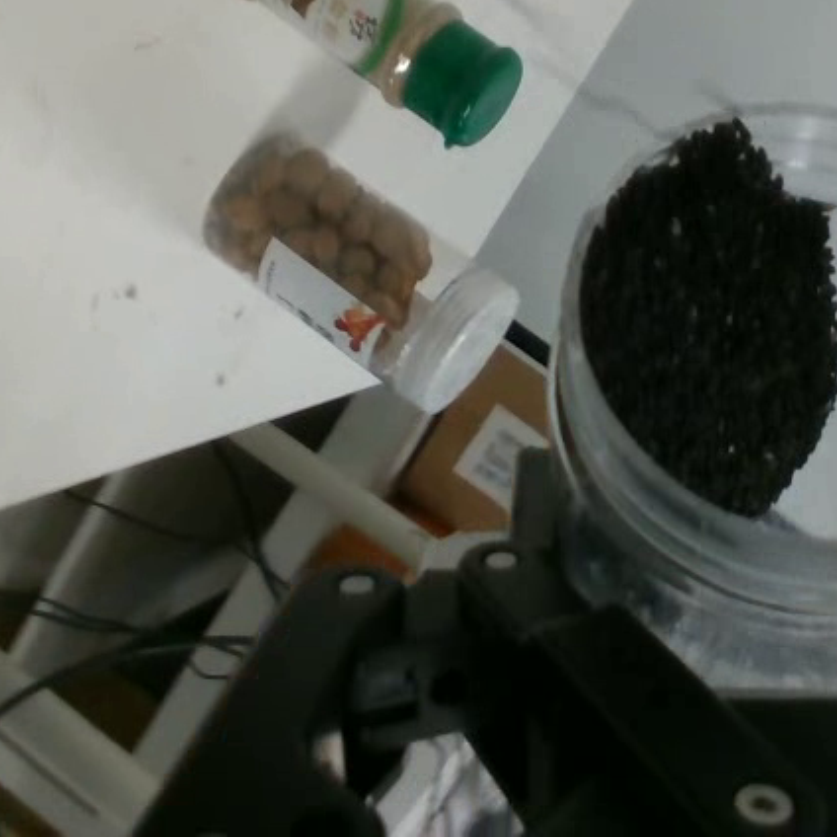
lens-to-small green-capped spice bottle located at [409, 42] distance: 37.6cm
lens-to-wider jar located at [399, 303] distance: 47.4cm
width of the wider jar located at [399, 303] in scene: 5.9cm
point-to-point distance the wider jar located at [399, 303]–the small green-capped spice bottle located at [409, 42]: 12.5cm
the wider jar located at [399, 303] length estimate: 12.9cm
